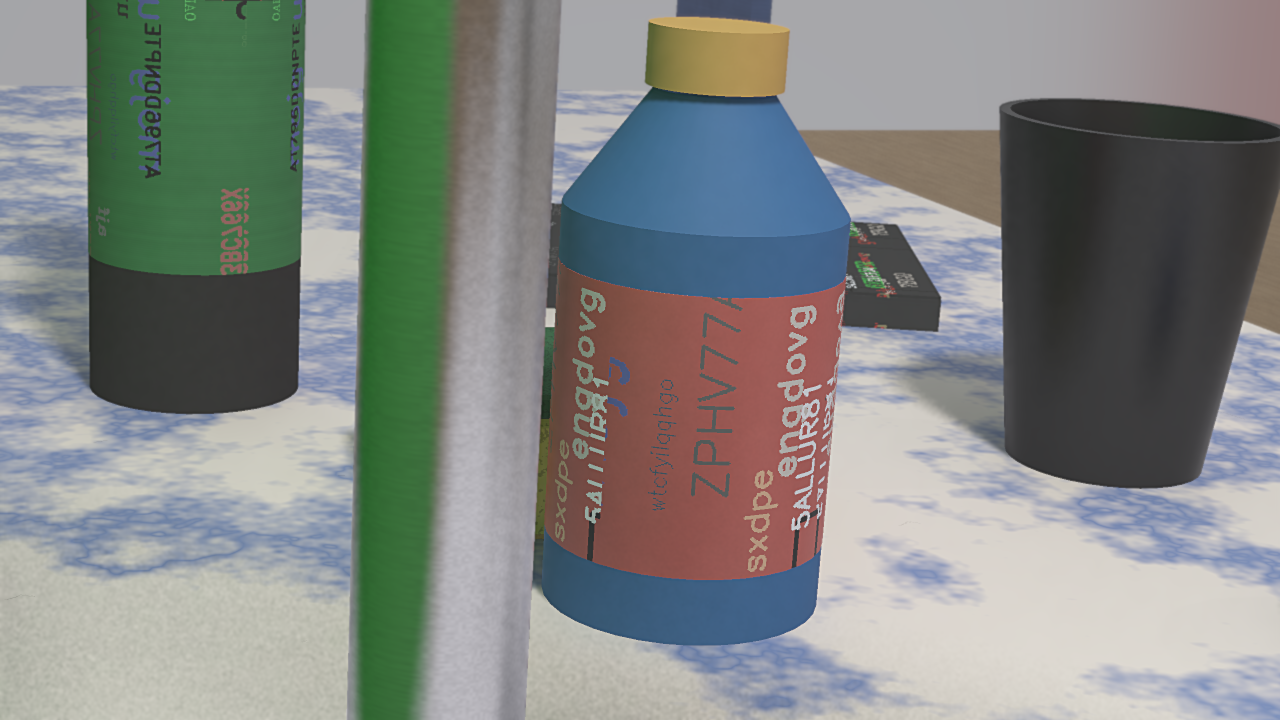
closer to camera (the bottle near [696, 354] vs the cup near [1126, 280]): The bottle
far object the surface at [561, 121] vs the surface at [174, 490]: The surface at [561, 121]
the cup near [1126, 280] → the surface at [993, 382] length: 12.5 cm
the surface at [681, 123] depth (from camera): 42.1 cm
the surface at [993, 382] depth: 65.9 cm
